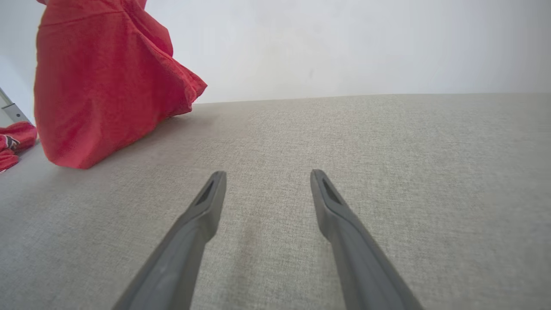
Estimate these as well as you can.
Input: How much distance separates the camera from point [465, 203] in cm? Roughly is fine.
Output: 14 cm
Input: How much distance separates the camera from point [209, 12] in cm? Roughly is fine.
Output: 47 cm
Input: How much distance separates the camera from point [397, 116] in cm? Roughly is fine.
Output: 24 cm
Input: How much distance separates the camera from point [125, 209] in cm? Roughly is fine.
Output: 18 cm
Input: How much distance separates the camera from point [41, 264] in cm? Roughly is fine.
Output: 15 cm
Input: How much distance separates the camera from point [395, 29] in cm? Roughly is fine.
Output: 40 cm
